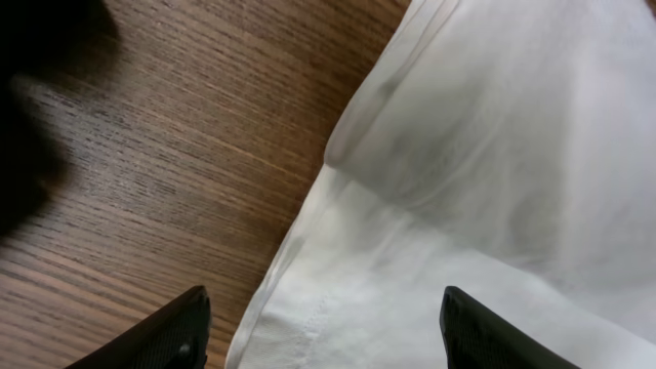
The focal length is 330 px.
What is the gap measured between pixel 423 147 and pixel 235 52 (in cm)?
6.3

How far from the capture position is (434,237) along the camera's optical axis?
120 mm

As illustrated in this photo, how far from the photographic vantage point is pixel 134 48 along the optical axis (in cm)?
8.8

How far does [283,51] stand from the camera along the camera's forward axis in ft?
0.298

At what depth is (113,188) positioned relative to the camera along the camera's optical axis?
10.4 centimetres

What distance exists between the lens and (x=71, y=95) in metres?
0.092

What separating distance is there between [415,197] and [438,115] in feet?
0.092

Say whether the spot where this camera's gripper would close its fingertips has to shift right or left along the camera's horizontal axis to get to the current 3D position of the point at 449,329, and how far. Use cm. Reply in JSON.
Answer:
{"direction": "right", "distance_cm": 3.4}

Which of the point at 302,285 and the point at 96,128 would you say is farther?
the point at 302,285

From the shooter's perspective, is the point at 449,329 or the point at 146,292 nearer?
the point at 449,329

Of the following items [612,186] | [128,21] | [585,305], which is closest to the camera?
[128,21]

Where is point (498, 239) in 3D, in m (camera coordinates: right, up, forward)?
(0.063, -0.020, 0.122)

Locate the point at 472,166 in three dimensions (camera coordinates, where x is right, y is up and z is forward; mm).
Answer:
(47, 6, 110)

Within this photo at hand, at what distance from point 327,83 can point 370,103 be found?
0.014 meters

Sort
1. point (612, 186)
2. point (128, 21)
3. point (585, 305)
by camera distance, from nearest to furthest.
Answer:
point (128, 21)
point (612, 186)
point (585, 305)

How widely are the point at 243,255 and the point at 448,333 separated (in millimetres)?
70

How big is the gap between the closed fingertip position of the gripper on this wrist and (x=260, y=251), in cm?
3.4

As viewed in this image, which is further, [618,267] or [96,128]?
[618,267]

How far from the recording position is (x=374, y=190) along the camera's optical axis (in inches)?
4.35

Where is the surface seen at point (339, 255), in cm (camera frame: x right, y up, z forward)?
(0.4, -2.5, 12.0)

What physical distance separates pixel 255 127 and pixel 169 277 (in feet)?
0.213

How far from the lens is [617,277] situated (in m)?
0.135

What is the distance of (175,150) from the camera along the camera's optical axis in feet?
0.329

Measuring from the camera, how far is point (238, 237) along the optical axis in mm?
115

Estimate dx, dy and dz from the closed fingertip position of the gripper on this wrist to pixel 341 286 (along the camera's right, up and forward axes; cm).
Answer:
(0.6, -0.5, 3.1)

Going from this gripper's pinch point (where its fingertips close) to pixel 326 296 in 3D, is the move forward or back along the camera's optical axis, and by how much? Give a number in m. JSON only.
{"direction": "forward", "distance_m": 0.033}

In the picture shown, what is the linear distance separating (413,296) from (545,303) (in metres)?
0.058
